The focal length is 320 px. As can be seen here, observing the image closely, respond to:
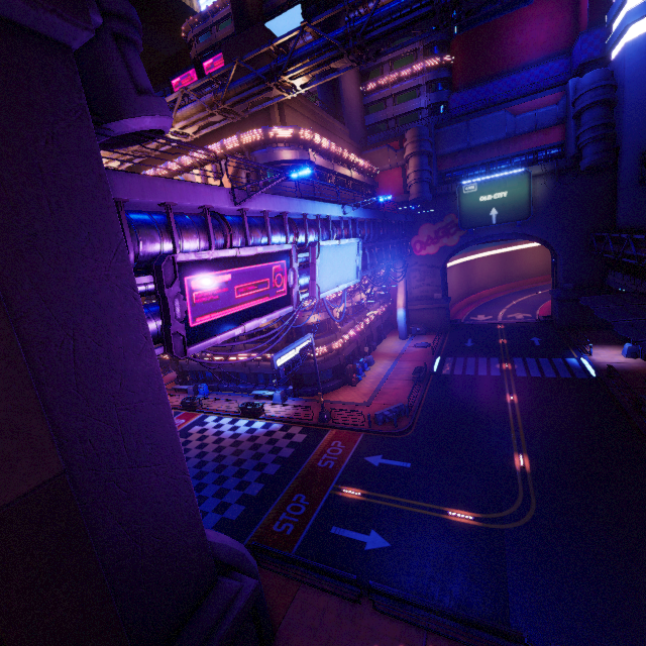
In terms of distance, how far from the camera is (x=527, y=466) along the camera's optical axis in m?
17.9

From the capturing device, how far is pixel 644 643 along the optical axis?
9.98 m

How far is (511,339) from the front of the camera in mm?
37719

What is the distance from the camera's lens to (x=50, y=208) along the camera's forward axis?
594cm

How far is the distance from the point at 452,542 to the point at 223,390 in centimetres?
2685

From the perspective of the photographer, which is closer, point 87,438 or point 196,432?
point 87,438

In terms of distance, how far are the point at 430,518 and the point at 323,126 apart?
35.8 meters

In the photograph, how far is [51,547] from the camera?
15.7ft

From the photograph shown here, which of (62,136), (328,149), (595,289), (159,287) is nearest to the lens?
(62,136)

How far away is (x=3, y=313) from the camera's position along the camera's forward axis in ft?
14.5

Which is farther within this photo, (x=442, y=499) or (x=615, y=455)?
(x=615, y=455)

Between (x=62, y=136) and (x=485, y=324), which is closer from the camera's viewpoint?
(x=62, y=136)

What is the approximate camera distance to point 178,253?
9.12 meters

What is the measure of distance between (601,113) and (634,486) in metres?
33.1

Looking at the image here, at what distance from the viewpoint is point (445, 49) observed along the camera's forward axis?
151ft

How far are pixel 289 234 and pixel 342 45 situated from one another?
37.8ft

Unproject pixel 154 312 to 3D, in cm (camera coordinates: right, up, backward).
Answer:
(-531, 34, -1021)

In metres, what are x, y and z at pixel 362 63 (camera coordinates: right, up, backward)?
(2.41, 15.73, -19.55)

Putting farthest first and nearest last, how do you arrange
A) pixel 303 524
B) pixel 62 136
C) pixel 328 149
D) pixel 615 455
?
pixel 328 149, pixel 615 455, pixel 303 524, pixel 62 136

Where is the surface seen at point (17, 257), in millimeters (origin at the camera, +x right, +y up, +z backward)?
(-5192, 1107, -5492)

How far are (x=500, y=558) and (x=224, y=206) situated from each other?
17554mm

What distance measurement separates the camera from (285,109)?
2784 cm

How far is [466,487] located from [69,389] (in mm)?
18222
